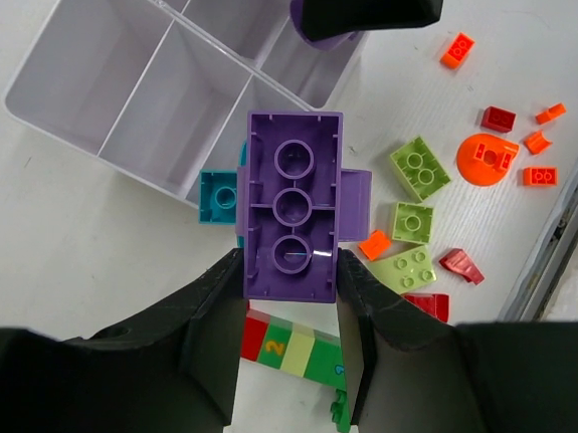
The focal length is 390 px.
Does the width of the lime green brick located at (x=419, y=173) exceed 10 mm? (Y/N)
Y
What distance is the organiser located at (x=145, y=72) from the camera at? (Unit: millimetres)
229 mm
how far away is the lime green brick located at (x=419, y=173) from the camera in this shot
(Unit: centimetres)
32.4 cm
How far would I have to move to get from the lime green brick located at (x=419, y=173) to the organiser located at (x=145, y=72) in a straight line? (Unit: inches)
8.5 in
